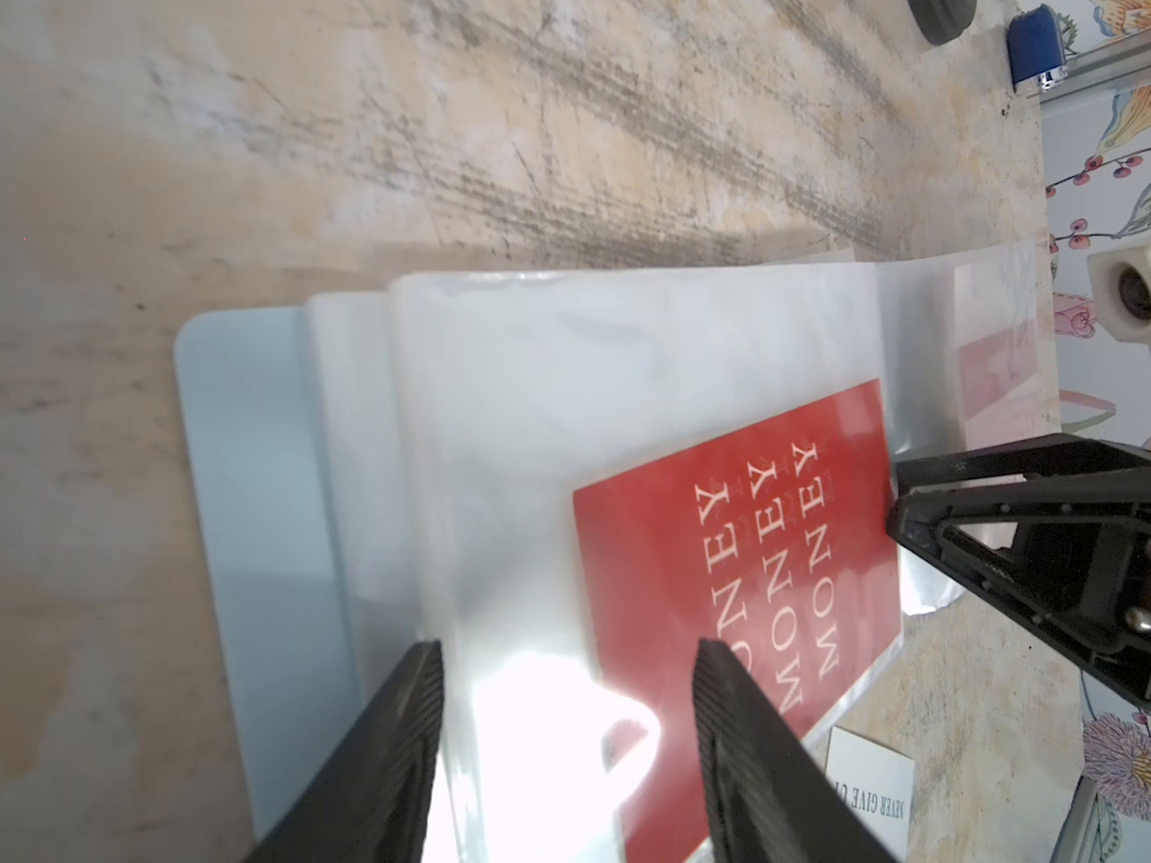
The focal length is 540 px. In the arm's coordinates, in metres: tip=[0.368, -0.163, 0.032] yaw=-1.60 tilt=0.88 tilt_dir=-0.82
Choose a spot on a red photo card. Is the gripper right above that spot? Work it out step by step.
Red photo card: at (736, 545)
Where the gripper would land: (537, 657)
Offset right in the picture ≈ 0.060 m
Offset up in the picture ≈ 0.014 m
Picture right, in the arm's axes = (cos(yaw), sin(yaw)) = (cos(-1.60), sin(-1.60)) = (-0.029, -1.000)
Picture up, in the arm's axes = (-sin(yaw), cos(yaw)) = (1.000, -0.029)
Move = offset right × picture right + offset up × picture up = 0.060 × (-0.029, -1.000) + 0.014 × (1.000, -0.029) = (0.012, -0.060) m
Goal = tip + move = (0.368, -0.163) + (0.012, -0.060) = (0.380, -0.223) m
Length of the move = √(0.012² + (-0.060)²) = 0.061 m
Lined up (within 0.02 m)? 0.061 ≥ 0.02, so no
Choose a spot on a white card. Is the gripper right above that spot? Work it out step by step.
White card: at (869, 774)
Where the gripper would land: (537, 657)
Offset right in the picture ≈ 0.181 m
Offset up in the picture ≈ -0.091 m
Picture right, in the arm's axes = (cos(yaw), sin(yaw)) = (cos(-1.60), sin(-1.60)) = (-0.029, -1.000)
Picture up, in the arm's axes = (-sin(yaw), cos(yaw)) = (1.000, -0.029)
Move = offset right × picture right + offset up × picture up = 0.181 × (-0.029, -1.000) + (-0.091) × (1.000, -0.029) = (-0.096, -0.178) m
Goal = tip + move = (0.368, -0.163) + (-0.096, -0.178) = (0.272, -0.341) m
Length of the move = √((-0.096)² + (-0.178)²) = 0.202 m
Lined up (within 0.02 m)? 0.202 ≥ 0.02, so no
